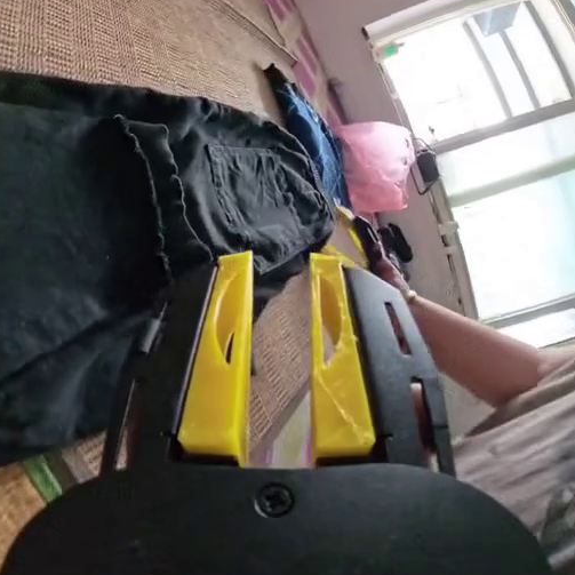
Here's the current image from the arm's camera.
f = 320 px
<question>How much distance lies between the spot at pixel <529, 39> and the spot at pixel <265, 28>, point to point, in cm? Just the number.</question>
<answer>215.9</answer>
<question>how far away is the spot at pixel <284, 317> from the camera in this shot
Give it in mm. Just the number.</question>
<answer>863</answer>
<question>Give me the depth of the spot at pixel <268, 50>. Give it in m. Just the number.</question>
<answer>1.190</answer>
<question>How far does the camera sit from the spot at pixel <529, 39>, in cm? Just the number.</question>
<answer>158.9</answer>
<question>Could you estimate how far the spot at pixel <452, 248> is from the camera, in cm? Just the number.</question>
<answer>227.0</answer>
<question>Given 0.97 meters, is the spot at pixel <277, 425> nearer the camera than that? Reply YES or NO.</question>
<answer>YES.</answer>
